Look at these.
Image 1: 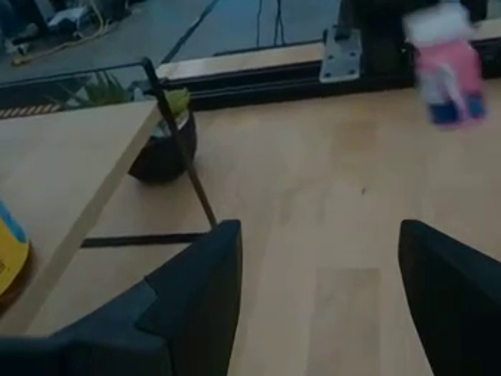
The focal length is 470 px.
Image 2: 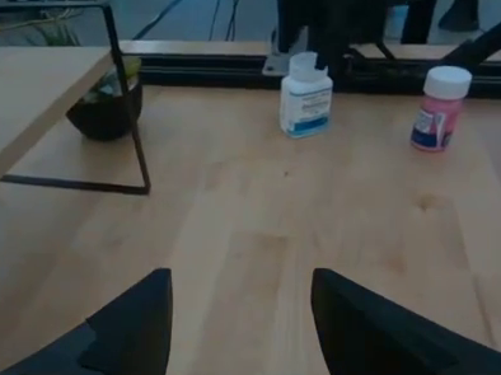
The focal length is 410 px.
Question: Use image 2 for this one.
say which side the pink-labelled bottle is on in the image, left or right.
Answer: right

